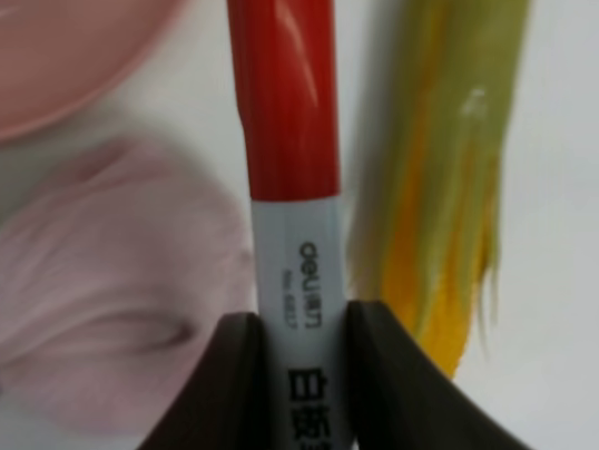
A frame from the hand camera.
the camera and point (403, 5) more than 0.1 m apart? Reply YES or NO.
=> YES.
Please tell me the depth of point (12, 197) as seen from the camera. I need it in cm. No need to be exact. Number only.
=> 26
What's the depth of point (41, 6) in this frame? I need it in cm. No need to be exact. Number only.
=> 25
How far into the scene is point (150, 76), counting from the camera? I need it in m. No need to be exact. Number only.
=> 0.26
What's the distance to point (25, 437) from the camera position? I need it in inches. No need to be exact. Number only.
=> 11
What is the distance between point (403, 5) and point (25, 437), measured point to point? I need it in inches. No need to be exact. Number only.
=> 9
